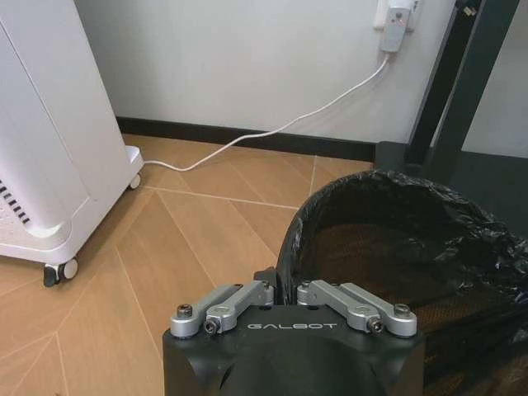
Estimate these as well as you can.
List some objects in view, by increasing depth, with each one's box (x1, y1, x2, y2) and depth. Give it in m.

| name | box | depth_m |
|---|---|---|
| black metal frame | [376, 0, 519, 185] | 0.458 |
| white wheeled appliance | [0, 0, 143, 286] | 0.575 |
| white power plug | [380, 0, 412, 53] | 0.666 |

